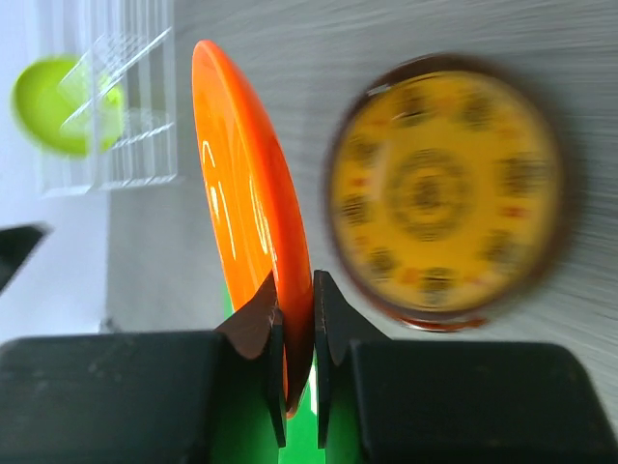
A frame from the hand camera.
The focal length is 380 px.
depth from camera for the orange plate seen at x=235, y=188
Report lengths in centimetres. 19.4
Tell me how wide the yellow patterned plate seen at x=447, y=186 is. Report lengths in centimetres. 14.6
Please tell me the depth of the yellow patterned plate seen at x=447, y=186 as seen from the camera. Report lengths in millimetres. 214
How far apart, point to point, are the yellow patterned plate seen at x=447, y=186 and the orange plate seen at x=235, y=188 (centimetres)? 11.8
